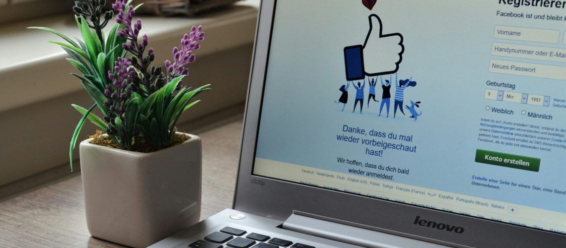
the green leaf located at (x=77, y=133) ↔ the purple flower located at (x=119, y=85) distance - 5.0 cm.
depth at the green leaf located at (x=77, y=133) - 68.8 cm.
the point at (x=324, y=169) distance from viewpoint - 68.9 cm.
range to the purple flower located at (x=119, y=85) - 67.4 cm.
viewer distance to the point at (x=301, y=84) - 69.6 cm.
